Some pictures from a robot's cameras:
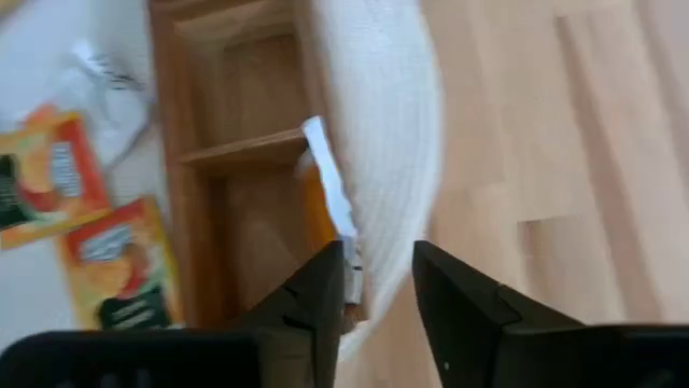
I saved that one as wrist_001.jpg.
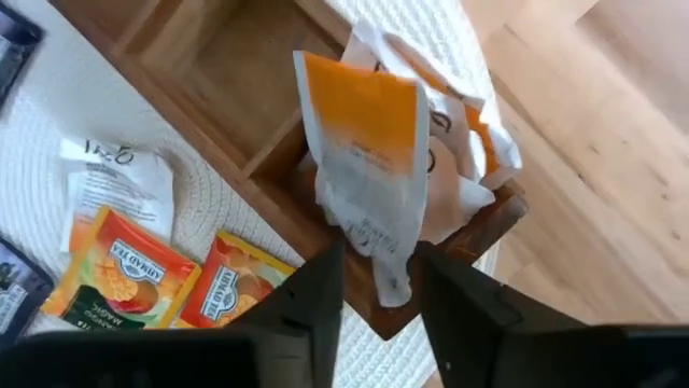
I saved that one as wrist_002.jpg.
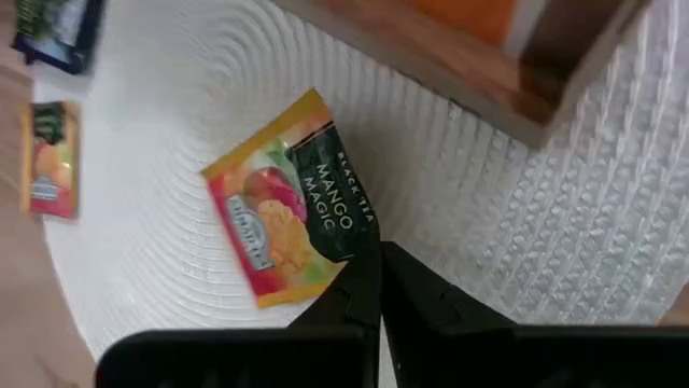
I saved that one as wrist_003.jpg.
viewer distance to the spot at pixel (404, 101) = 120 mm
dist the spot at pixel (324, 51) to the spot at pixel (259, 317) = 116 mm
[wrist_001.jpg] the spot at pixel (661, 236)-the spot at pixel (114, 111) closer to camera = The spot at pixel (661, 236)
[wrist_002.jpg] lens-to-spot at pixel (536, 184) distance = 171 mm
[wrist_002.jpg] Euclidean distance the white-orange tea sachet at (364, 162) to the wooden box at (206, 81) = 126 mm
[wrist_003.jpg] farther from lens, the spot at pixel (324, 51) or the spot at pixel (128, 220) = The spot at pixel (128, 220)
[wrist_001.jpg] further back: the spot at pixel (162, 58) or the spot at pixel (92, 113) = The spot at pixel (92, 113)
